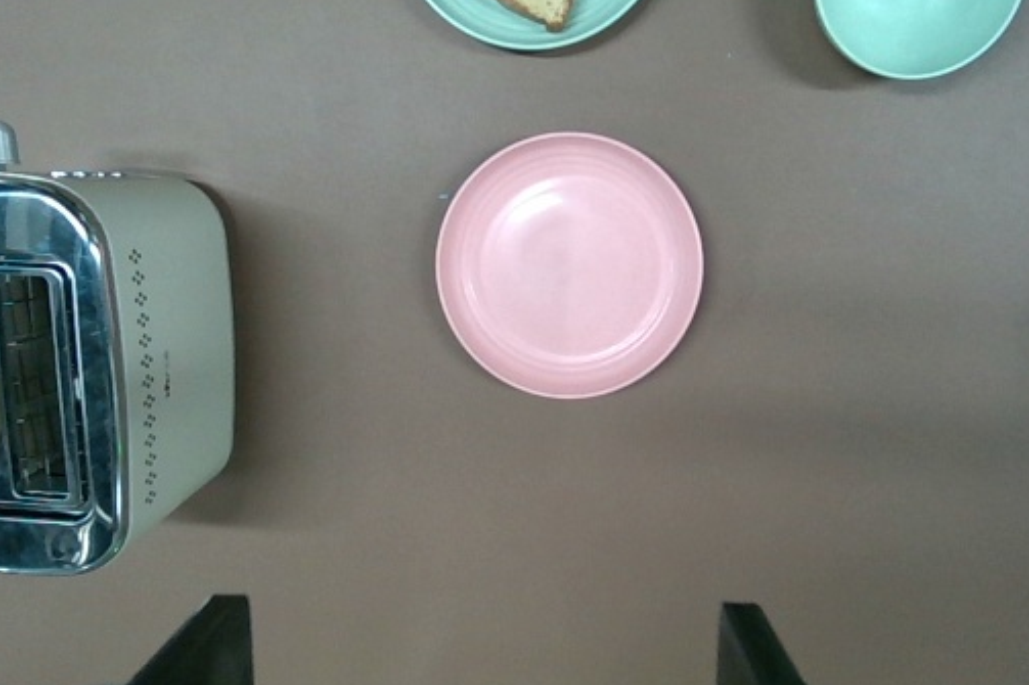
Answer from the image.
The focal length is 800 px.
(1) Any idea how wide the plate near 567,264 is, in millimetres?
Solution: About 201 millimetres.
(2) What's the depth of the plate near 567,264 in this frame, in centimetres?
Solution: About 61.2 centimetres.
